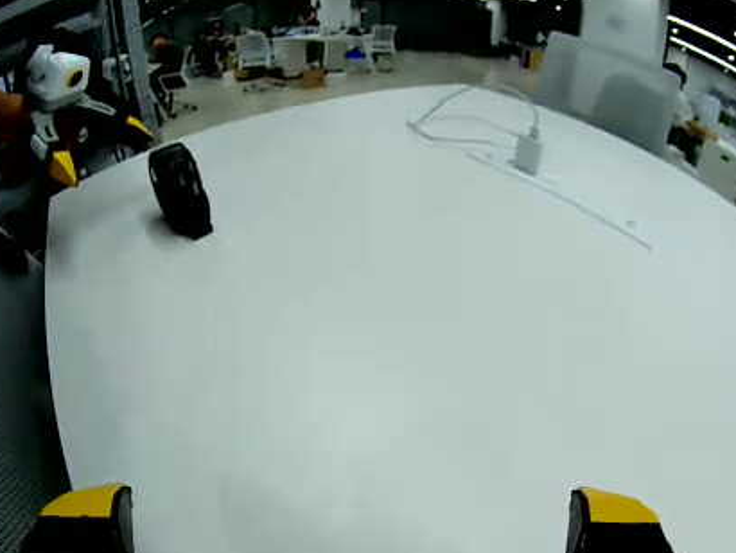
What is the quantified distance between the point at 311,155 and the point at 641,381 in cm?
43.8

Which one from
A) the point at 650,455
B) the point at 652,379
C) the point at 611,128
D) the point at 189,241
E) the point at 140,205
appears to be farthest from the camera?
the point at 611,128

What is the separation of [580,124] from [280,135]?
59.9cm

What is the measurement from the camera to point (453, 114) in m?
0.622

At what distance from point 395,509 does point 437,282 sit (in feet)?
0.564

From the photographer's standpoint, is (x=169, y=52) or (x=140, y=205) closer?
(x=140, y=205)

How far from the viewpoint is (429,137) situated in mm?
525

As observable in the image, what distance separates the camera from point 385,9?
4.575 metres

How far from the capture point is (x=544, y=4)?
12.545ft

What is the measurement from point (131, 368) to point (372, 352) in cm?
17.0

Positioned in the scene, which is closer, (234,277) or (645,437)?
(645,437)

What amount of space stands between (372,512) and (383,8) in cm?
598.9

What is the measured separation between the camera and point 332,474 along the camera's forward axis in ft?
0.584

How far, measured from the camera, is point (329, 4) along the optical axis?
4.015 m

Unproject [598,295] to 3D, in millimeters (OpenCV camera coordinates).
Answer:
(196, 13, 281)

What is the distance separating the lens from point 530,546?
0.470 feet

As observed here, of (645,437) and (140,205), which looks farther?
(140,205)

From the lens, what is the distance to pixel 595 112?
85.0cm

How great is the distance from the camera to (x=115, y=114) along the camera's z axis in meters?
0.357

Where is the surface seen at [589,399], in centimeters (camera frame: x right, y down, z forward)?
(14.5, 7.7, 20.8)

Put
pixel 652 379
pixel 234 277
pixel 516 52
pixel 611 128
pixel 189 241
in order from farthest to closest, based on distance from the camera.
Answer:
1. pixel 516 52
2. pixel 611 128
3. pixel 189 241
4. pixel 234 277
5. pixel 652 379

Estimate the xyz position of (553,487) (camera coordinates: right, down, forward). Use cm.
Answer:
(10.4, 11.3, 16.7)

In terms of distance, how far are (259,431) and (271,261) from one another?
153mm
